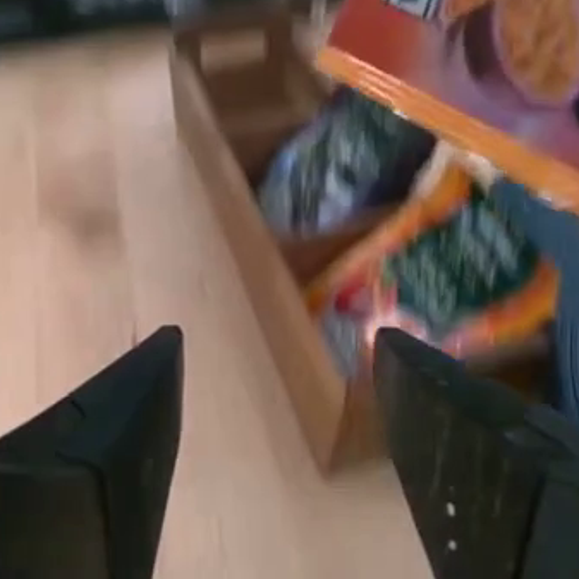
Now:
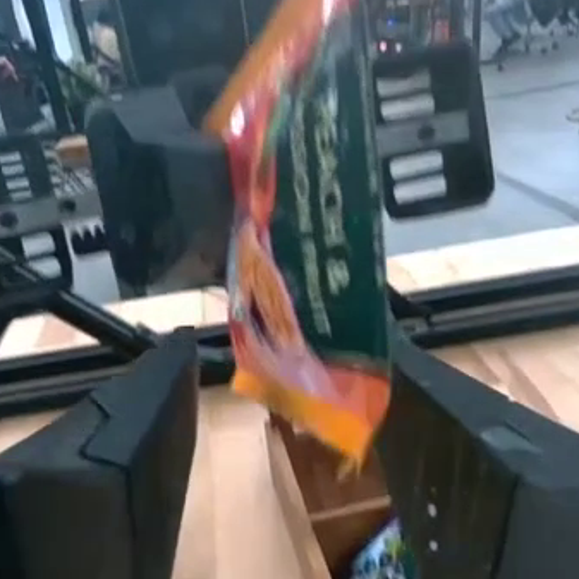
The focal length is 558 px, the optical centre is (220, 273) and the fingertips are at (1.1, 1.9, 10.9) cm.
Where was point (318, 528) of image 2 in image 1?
[232, 145]
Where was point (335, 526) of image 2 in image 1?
[251, 144]
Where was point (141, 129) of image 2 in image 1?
out of view
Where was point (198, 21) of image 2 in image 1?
out of view
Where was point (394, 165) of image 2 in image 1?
out of view
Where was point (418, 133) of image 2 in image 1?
out of view
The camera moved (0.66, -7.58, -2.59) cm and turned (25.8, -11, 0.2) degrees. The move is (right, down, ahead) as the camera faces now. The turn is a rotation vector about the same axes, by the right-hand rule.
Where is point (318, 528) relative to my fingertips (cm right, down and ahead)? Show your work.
In image 1: (232, 145)
Lens distortion: small
Corrected for the turn = (232, 145) rotated by (-25.8, 11, -0.2) degrees = (343, 401)
Disparity in y = 401 - 528 = -127 px
Pixels from centre = 401 - 273 = 128 px
Depth = (focal length × move down - pixels from centre × move ahead) / disparity = (558 × (-7.58) - 128 × (-2.59)) / (-127) = (-4229.64 - (-331.52)) / (-127) = -3898.12 / (-127) = 30.7 cm
Right of the camera ≈ 5.5 cm
Down from the camera ≈ 14.2 cm
From the fingertips = (right, down, depth) - fingertips = (5.5, 14.2, 30.7) - (1.1, 1.9, 10.9) = (4.4, 12.3, 19.8) cm
Between the fingers? no
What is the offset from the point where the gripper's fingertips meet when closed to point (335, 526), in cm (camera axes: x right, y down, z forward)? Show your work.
In image 1: (251, 144)
Lens distortion: small
Corrected for the turn = (251, 144) rotated by (-25.8, 11, -0.2) degrees = (363, 400)
Disparity in y = 400 - 526 = -126 px
Pixels from centre = 400 - 273 = 127 px
Depth = (focal length × move down - pixels from centre × move ahead) / disparity = (558 × (-7.58) - 127 × (-2.59)) / (-126) = (-4229.64 - (-328.93)) / (-126) = -3900.71 / (-126) = 31.0 cm
Right of the camera ≈ 6.5 cm
Down from the camera ≈ 14.2 cm
From the fingertips = (right, down, depth) - fingertips = (6.5, 14.2, 31.0) - (1.1, 1.9, 10.9) = (5.4, 12.3, 20.1) cm
Between the fingers? no
